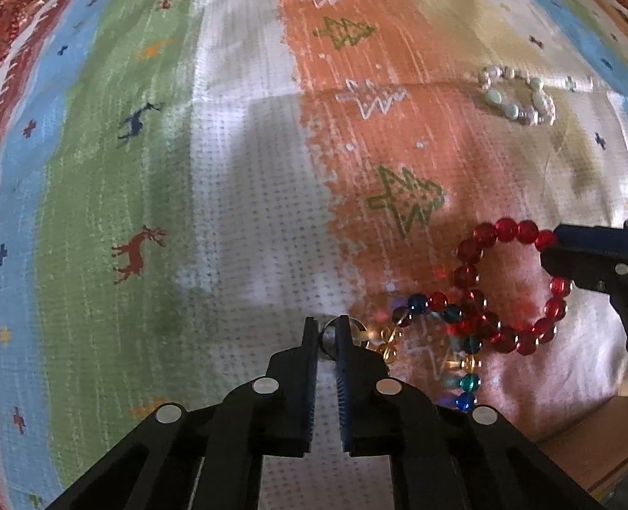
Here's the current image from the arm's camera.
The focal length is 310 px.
How far is the spot at column 254, row 161 to the spot at column 277, row 377 in cm? Format: JSON
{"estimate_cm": 10.6}
Determine whether the spot at column 422, row 127 is located at a distance greater than 10cm from the camera. Format: JSON
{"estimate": true}
What's the camera's distance to the spot at column 516, row 102 in cm? Format: JSON
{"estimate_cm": 16.3}
Distance from the spot at column 449, row 270 to the spot at column 320, row 257 in cm? Format: JSON
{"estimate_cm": 6.2}
how far away is the spot at column 449, row 270 from the camera in this shot
Answer in cm. Format: JSON
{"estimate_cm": 13.9}
How far does the camera sit from the spot at column 277, row 377 in cm? Format: JSON
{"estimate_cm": 8.6}
Check if the spot at column 320, row 257 is closer to camera than the spot at column 167, row 49. Format: JSON
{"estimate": true}
please estimate depth for the spot at column 254, row 161
Answer in cm. Format: JSON
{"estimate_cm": 15.0}
